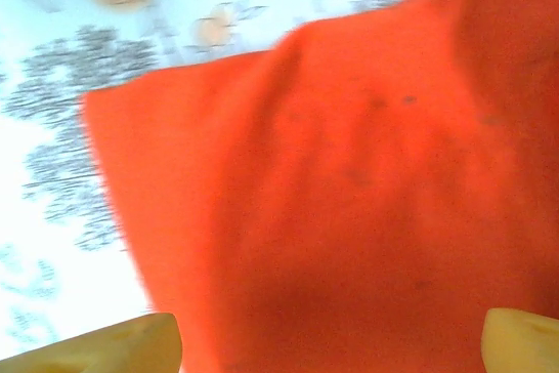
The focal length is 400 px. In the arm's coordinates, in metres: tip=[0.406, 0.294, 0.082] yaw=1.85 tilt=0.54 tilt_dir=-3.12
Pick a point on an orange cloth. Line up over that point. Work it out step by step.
Orange cloth: at (332, 196)
Where the gripper would land: (311, 292)
Gap right in the picture ≈ 0.008 m
Gap up in the picture ≈ 0.032 m
Picture right, in the arm's axes = (cos(yaw), sin(yaw)) = (cos(1.85), sin(1.85)) = (-0.276, 0.961)
Picture up, in the arm's axes = (-sin(yaw), cos(yaw)) = (-0.961, -0.276)
Move = gap right * picture right + gap up * picture up = 0.008 * (-0.276, 0.961) + 0.032 * (-0.961, -0.276) = (-0.033, -0.001) m
Target = tip + move = (0.406, 0.294) + (-0.033, -0.001) = (0.373, 0.293) m
Distance to move = sqrt((-0.033)^2 + (-0.001)^2) = 0.033 m
Lined up already (within 0.02 m)? 0.033 >= 0.02, so no
